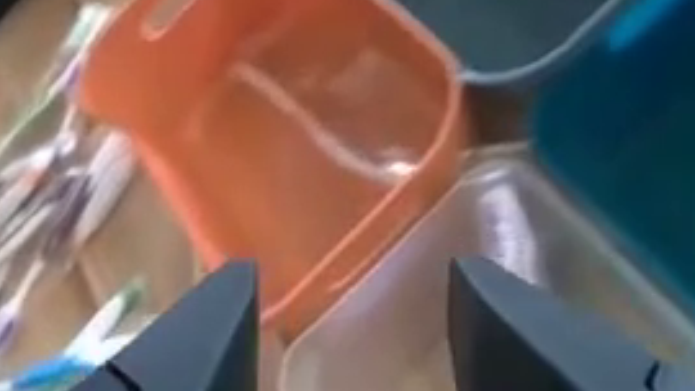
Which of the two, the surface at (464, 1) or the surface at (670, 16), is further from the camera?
the surface at (464, 1)
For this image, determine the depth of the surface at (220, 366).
75 millimeters
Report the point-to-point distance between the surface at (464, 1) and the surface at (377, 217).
154 millimeters
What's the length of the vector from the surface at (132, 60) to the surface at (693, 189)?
282 millimeters
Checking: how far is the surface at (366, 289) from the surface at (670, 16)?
150 millimeters
